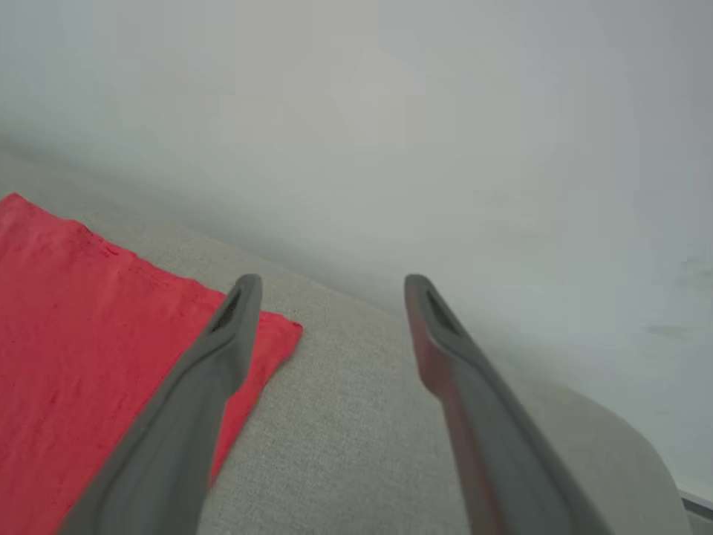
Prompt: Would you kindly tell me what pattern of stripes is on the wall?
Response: The wall is plain, not striped.

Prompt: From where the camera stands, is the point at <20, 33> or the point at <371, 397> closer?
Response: the point at <371, 397>

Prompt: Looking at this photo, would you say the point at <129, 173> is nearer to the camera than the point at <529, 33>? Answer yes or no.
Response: no

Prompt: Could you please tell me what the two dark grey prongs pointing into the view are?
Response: They appear to be the fingers of the gripper.

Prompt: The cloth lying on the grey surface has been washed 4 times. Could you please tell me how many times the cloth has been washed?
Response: 4 times

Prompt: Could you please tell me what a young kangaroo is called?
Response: A joey

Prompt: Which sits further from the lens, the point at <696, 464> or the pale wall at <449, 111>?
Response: the point at <696, 464>

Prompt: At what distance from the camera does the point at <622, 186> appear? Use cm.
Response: 35.9 cm

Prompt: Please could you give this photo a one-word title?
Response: Reaching

